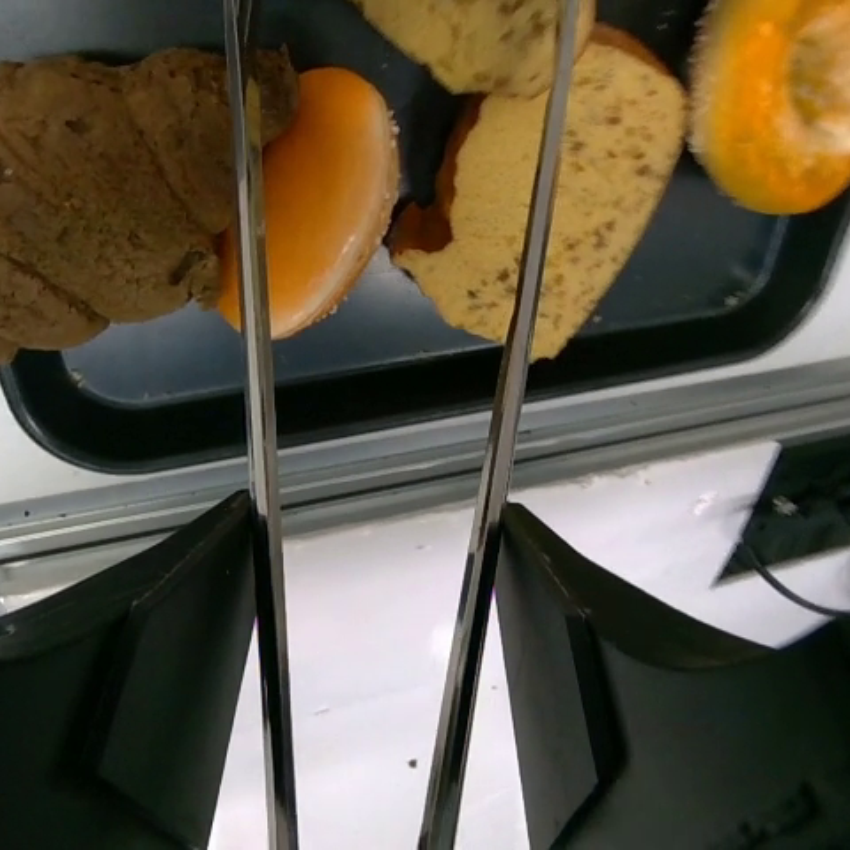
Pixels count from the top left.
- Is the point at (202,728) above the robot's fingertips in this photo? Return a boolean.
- false
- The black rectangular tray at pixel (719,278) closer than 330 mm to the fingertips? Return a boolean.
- true
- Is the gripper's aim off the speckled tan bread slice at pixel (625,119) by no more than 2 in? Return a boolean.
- false
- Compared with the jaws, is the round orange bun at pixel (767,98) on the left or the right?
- right
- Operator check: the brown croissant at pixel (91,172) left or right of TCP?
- left
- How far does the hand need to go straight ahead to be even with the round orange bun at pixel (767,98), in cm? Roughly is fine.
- ~15 cm
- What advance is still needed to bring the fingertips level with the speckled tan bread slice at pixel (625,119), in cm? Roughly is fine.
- ~15 cm
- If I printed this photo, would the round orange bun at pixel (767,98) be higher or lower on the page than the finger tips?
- higher
